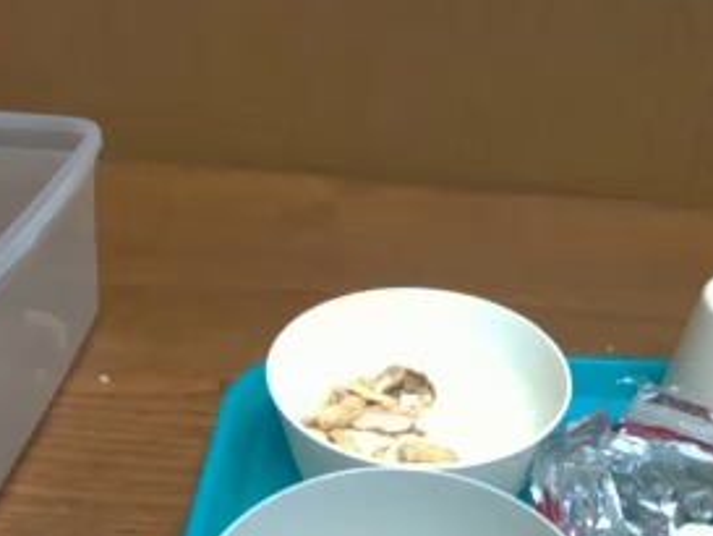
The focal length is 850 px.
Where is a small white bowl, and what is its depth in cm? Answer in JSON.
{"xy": [442, 333], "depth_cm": 38.7}
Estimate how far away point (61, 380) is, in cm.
37.9
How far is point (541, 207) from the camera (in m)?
0.598
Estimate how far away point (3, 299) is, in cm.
29.3
